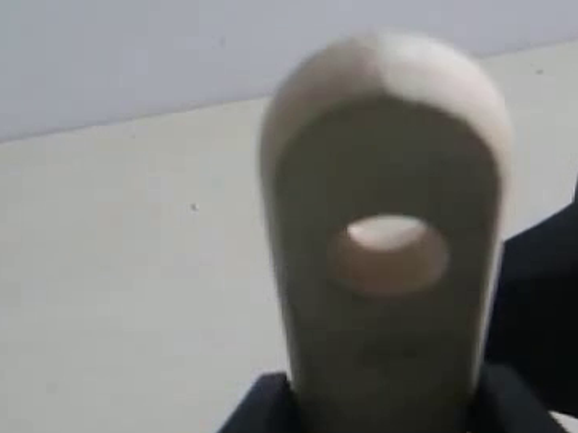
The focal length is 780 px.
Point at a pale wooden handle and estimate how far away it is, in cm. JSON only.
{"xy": [389, 124], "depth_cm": 7.3}
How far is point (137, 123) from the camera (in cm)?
44.0
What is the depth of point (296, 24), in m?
0.433
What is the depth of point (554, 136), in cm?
47.3
